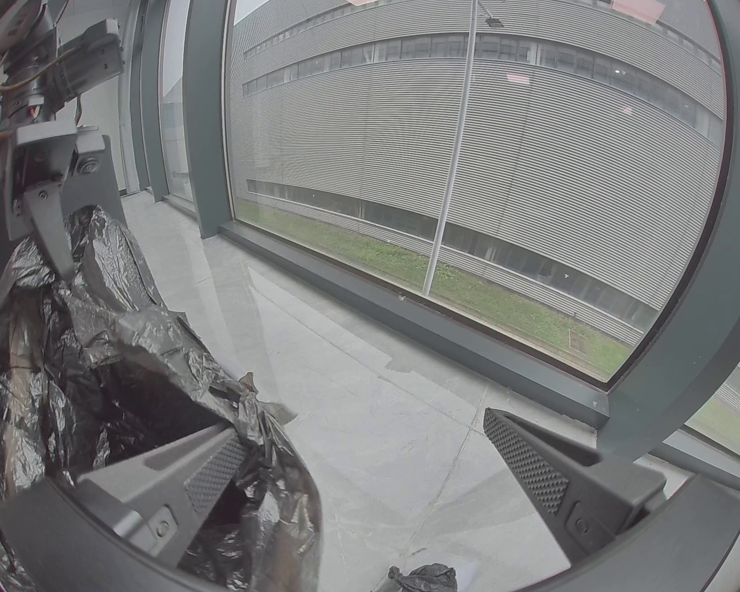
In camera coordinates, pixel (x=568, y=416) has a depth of 0.328 m.
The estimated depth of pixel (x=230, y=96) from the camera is 0.652 m.
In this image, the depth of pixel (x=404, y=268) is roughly 0.546 m.
